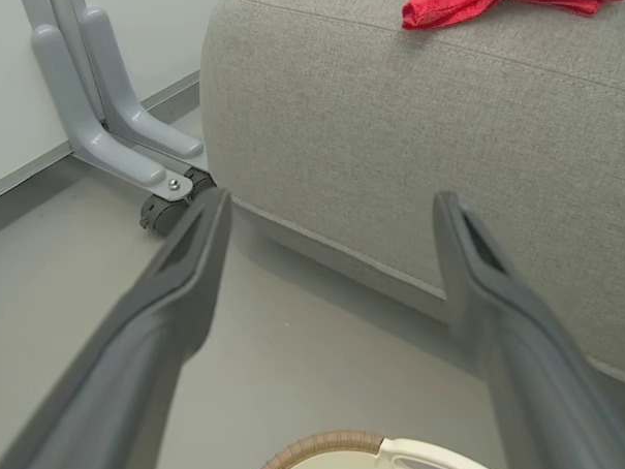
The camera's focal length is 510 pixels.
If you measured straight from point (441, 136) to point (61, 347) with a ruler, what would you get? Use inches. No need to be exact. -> 18
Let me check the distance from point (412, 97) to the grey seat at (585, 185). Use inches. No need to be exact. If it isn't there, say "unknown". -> 5
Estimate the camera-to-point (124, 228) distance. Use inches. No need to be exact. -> 26
